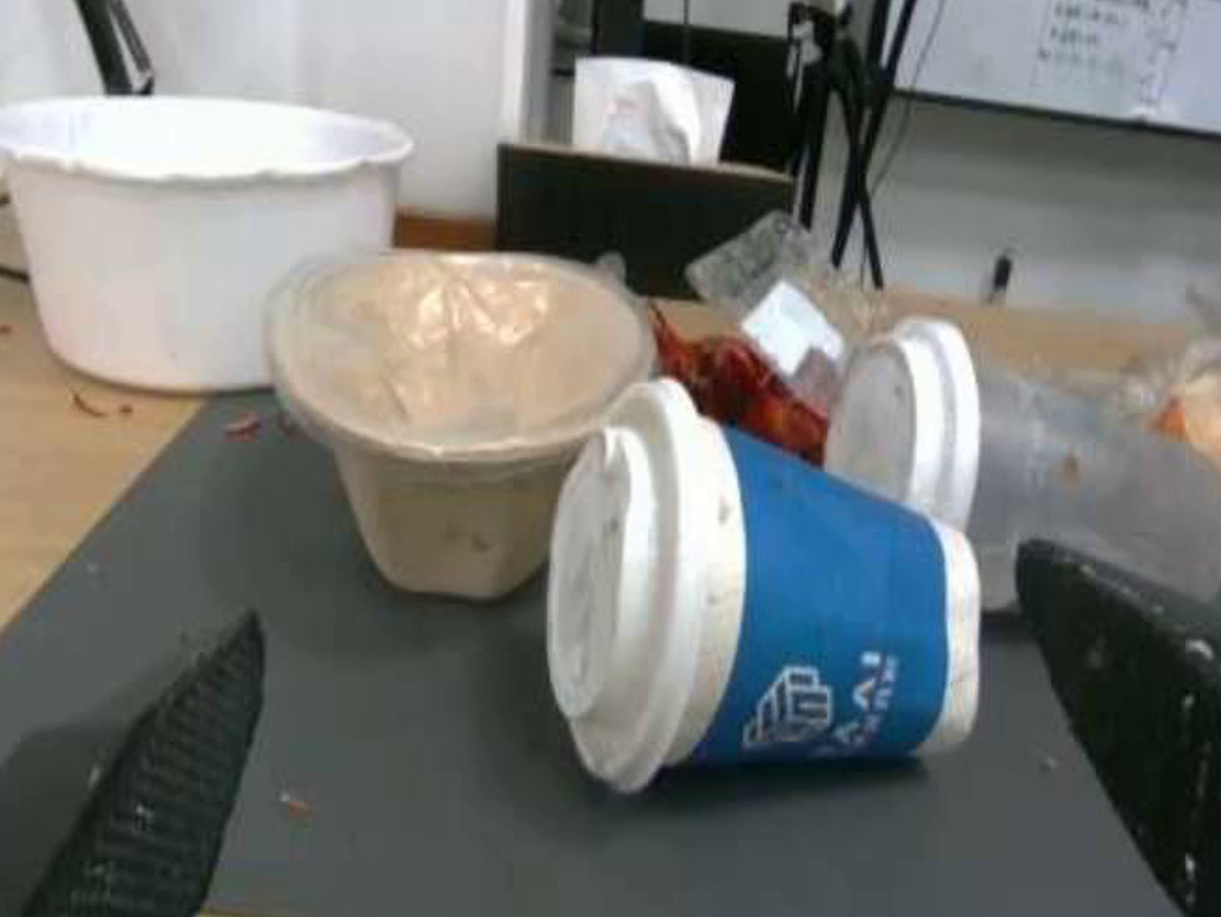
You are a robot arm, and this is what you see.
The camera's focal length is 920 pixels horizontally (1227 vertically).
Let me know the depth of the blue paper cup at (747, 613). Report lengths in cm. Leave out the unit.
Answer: 24
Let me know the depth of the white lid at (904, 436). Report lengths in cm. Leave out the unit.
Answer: 33
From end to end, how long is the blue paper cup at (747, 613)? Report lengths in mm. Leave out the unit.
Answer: 130
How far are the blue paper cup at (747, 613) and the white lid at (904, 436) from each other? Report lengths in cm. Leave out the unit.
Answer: 13
